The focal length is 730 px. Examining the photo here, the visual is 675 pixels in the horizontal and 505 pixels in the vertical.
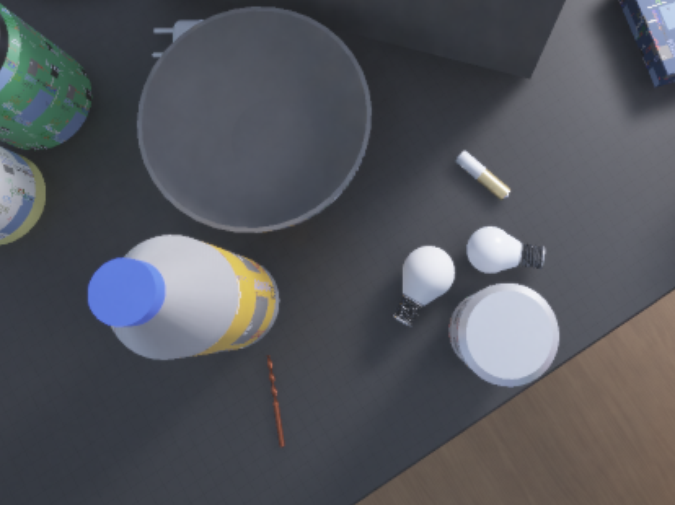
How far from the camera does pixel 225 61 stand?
0.526 meters

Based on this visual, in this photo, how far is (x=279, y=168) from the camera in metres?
0.536

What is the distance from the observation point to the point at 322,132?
0.534 m

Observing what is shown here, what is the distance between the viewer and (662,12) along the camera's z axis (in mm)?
491

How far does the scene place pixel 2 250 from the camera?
1.829 feet

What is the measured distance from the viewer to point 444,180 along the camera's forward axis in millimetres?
526

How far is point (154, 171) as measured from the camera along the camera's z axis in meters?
0.485

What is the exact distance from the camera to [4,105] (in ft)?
1.542

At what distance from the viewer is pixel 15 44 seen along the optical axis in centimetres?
45.6
